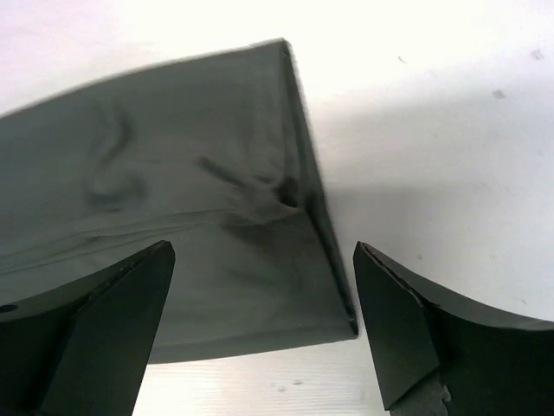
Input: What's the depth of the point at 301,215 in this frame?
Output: 21.1 cm
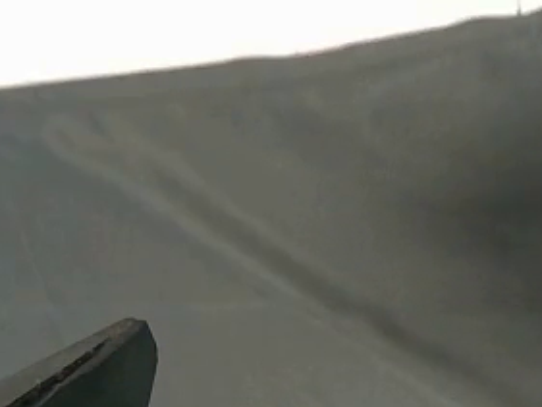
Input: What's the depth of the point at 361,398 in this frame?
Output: 28.2 cm
